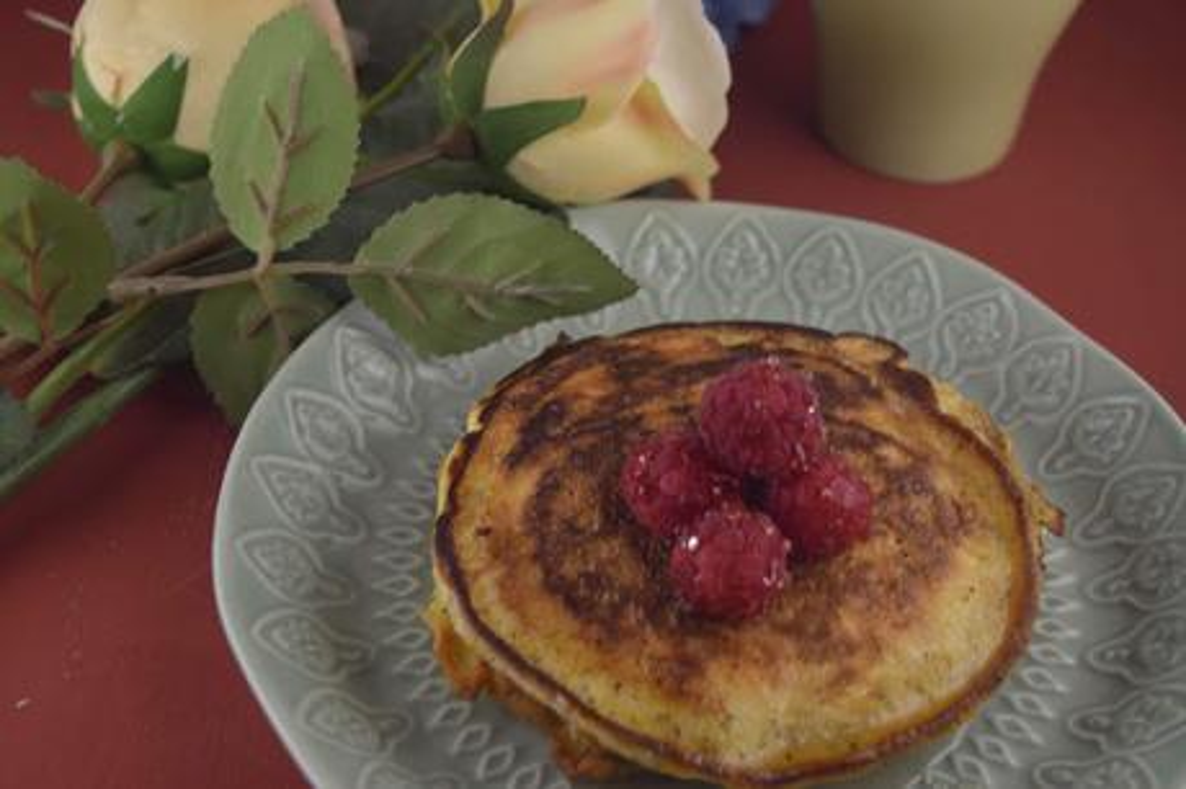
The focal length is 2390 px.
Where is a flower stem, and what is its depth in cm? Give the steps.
Location: (225, 235)
Edge pixels: (112, 284), (442, 145)
Size in the image = sqrt((442 - 112)^2 + (284 - 145)^2) = 358 px
Real size: about 6.7 cm
Distance = focal length * real size / size in the image = 2390 * 6.7 / 358 = 44.7 cm
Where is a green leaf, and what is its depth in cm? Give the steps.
Location: (480, 272)
Edge pixels: (351, 279), (620, 272)
Size in the image = sqrt((620 - 351)^2 + (279 - 272)^2) = 269 px
Real size: about 4.9 cm
Distance = focal length * real size / size in the image = 2390 * 4.9 / 269 = 43.5 cm
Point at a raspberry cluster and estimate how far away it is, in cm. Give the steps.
Location: (725, 483)
Edge pixels: (689, 607), (803, 377)
Size in the image = sqrt((803 - 689)^2 + (607 - 377)^2) = 257 px
Real size: about 4.0 cm
Distance = focal length * real size / size in the image = 2390 * 4.0 / 257 = 37.2 cm
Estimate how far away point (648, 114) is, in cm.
45.0
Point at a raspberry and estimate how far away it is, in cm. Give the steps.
Location: (761, 421)
Edge pixels: (705, 390), (821, 452)
Size in the image = sqrt((821 - 705)^2 + (452 - 390)^2) = 132 px
Real size: about 2.1 cm
Distance = focal length * real size / size in the image = 2390 * 2.1 / 132 = 38.0 cm
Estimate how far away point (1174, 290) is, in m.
0.50
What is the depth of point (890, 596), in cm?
37.9
